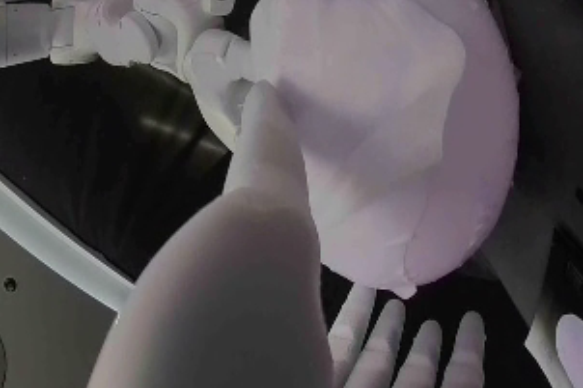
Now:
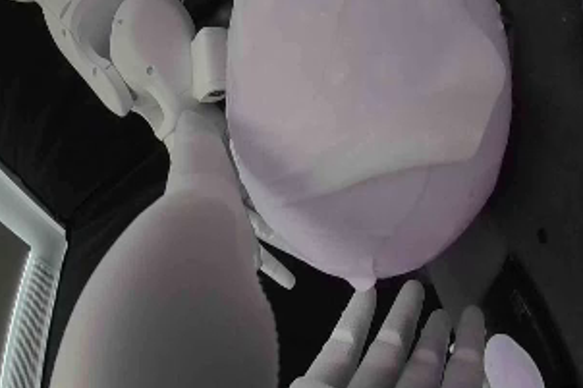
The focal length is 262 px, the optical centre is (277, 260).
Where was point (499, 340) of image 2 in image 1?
[567, 321]
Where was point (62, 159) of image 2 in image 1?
[139, 229]
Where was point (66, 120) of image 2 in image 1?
[138, 194]
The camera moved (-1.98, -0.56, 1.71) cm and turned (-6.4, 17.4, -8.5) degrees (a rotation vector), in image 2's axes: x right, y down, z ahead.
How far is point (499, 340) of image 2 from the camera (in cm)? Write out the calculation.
Match in image 1: (567, 321)
Lens distortion: too large to triangulate
Depth by eye ≈ 16.6 cm
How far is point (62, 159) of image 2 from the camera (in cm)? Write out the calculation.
Match in image 1: (139, 229)
Lens distortion: too large to triangulate
Depth by eye ≈ 107.1 cm
